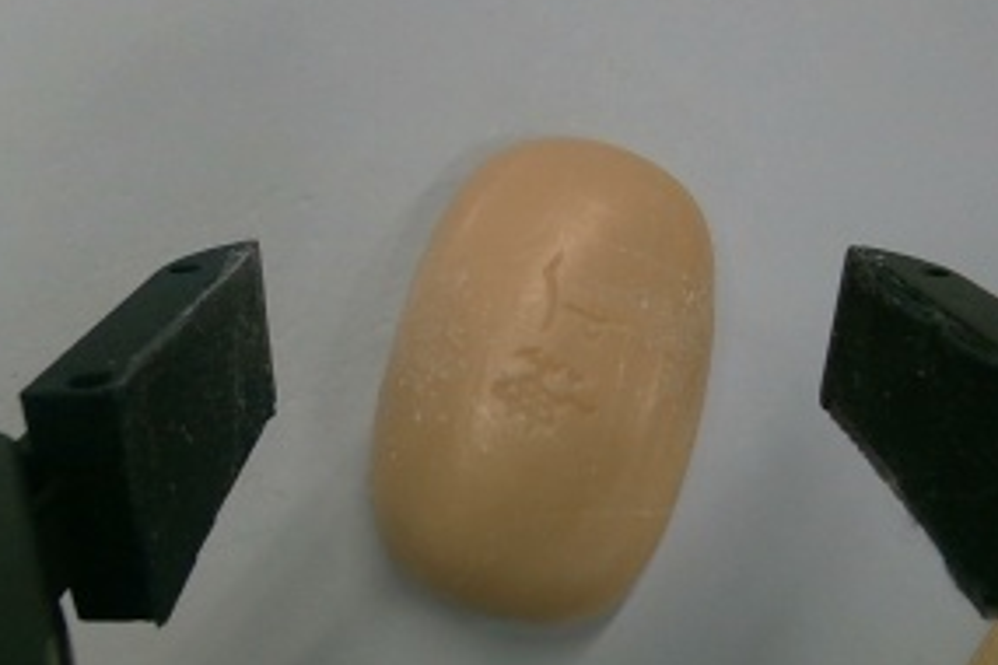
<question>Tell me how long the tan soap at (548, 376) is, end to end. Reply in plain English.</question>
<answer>0.090 meters, roughly.</answer>
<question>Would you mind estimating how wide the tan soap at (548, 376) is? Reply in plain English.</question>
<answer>Around 0.056 meters across.</answer>
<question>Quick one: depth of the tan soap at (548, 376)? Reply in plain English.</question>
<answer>Looks like 0.133 meters.</answer>
